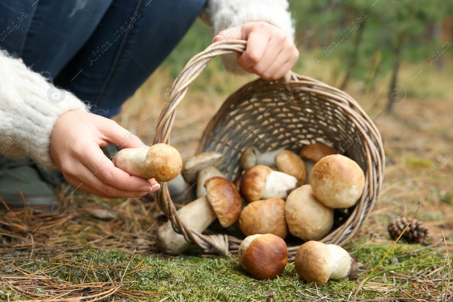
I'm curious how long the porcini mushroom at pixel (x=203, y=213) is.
It's 13.3 cm long.
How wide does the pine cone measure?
Just about 3.6 cm.
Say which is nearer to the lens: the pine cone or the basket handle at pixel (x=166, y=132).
The closer one is the basket handle.
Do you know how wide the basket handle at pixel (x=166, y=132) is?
roughly 24.6 cm
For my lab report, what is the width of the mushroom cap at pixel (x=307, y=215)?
Something like 7.7 cm.
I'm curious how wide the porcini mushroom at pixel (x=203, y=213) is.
Roughly 5.7 cm.
